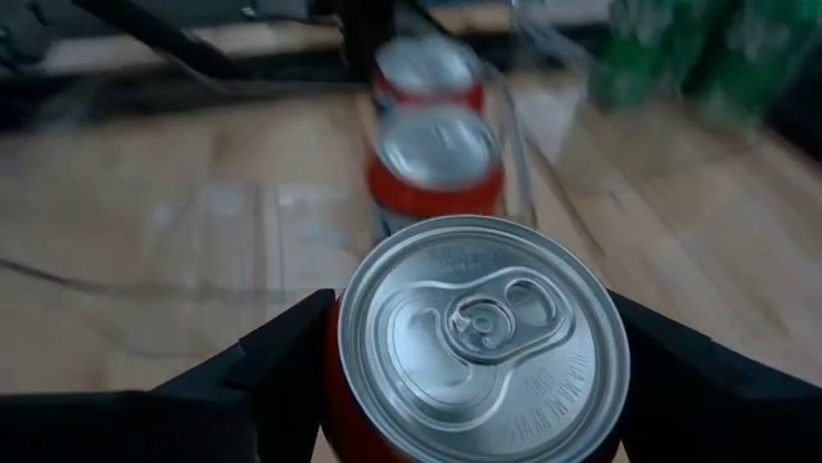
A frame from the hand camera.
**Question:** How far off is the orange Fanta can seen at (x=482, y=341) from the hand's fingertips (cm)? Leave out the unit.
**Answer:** 2.7

